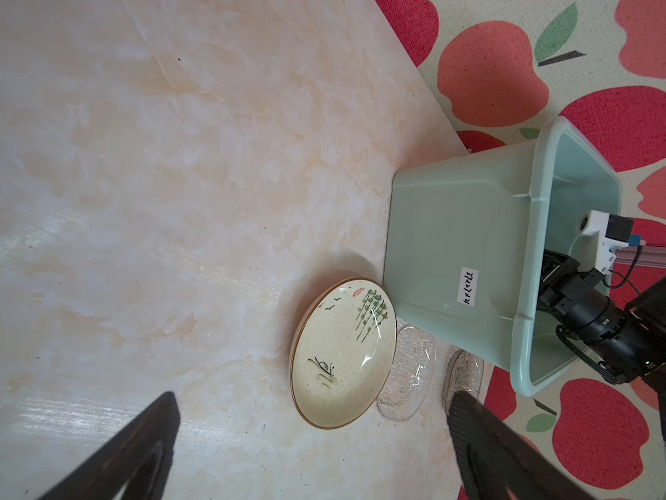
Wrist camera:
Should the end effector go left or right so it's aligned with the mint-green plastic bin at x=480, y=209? right
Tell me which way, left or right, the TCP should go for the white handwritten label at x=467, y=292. right
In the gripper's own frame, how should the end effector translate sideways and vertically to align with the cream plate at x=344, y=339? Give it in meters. right: 0.044 / down: 0.190
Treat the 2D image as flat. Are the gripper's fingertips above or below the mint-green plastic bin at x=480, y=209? below
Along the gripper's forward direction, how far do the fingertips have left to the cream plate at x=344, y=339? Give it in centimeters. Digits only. 22.4
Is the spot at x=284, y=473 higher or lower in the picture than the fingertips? lower
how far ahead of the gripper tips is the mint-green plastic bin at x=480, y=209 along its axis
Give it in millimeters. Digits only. 221
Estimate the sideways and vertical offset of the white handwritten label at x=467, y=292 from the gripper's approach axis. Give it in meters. right: 0.172 / down: 0.096
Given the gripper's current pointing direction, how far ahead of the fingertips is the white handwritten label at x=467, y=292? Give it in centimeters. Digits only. 19.3
